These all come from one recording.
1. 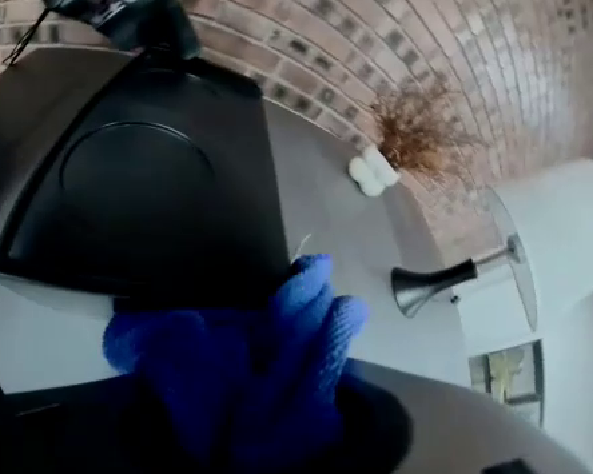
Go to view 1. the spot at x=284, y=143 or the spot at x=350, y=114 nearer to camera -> the spot at x=284, y=143
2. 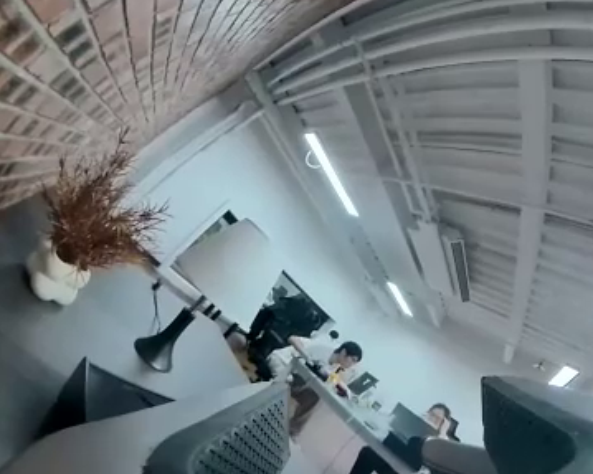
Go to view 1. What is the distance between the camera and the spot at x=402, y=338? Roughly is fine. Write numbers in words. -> twelve inches
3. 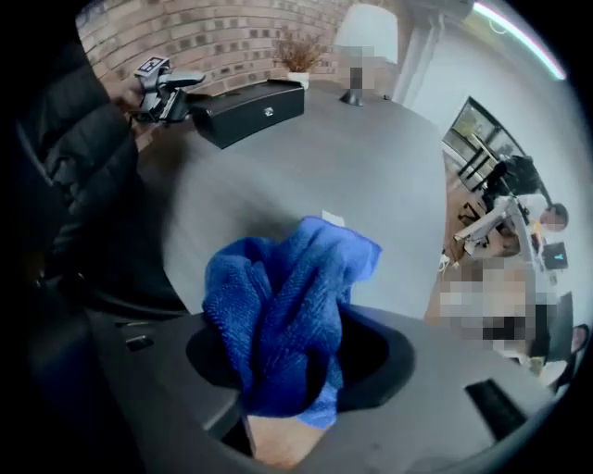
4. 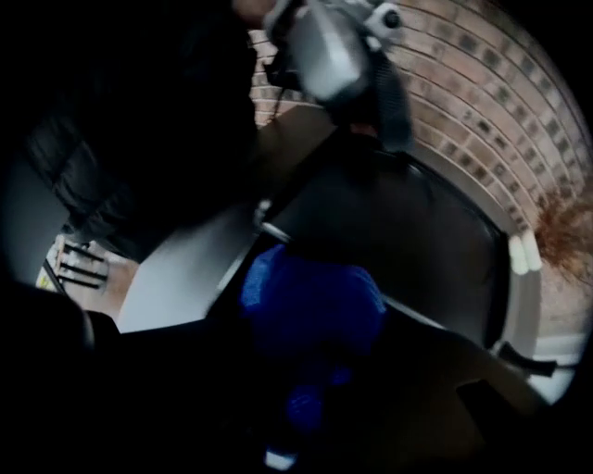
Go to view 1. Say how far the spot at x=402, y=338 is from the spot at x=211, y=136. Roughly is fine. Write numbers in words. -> fifteen inches
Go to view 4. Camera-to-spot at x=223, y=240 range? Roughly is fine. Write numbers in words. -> seven inches
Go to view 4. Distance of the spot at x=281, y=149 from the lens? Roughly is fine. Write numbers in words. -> nine inches
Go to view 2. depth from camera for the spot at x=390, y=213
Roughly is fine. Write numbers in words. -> one hundred eighteen inches
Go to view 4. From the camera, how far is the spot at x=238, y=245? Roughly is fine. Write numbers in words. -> six inches
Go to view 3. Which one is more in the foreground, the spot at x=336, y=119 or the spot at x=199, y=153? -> the spot at x=199, y=153
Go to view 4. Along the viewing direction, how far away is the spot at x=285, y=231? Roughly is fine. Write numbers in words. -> three inches
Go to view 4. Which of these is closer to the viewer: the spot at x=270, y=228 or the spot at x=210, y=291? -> the spot at x=270, y=228
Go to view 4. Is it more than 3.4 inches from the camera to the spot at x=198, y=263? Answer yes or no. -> yes
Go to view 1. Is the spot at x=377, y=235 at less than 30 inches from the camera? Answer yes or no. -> yes
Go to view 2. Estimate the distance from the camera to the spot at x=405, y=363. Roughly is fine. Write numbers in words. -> one hundred forty-five inches
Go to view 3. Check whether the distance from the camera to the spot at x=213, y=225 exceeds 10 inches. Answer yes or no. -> no
